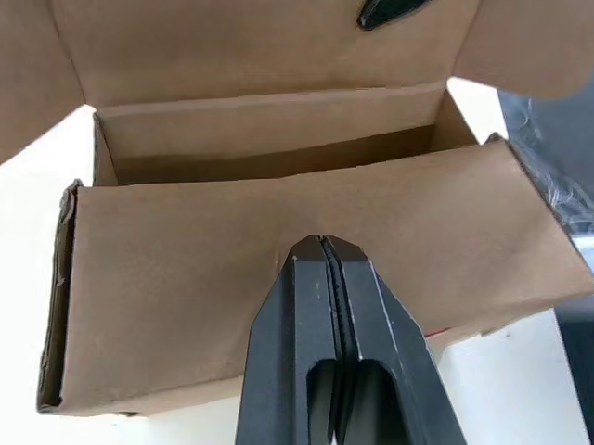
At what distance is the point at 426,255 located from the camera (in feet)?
0.37

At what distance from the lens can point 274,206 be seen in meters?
0.11

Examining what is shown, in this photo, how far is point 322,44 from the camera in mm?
145

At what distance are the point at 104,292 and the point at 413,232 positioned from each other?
0.09 metres

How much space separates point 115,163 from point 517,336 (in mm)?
195

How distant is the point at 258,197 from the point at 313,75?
0.07 metres

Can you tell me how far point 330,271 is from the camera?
2.91 inches

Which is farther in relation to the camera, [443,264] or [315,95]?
[315,95]

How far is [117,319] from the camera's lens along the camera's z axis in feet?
0.30

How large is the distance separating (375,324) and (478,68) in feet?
0.49

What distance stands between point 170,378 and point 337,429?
0.04 m

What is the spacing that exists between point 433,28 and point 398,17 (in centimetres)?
2.1

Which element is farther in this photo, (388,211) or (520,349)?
(520,349)

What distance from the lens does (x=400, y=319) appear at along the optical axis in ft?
0.21

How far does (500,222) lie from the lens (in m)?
0.12

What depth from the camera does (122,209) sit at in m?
0.11

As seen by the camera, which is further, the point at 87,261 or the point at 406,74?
the point at 406,74

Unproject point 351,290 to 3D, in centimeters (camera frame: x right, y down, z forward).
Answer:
(1.0, 1.3, 6.8)

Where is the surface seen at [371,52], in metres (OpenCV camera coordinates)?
(0.032, -0.074, 0.157)

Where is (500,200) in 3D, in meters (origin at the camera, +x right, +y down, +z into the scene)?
(0.073, -0.008, 0.130)

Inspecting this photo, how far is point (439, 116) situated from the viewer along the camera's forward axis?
0.19m
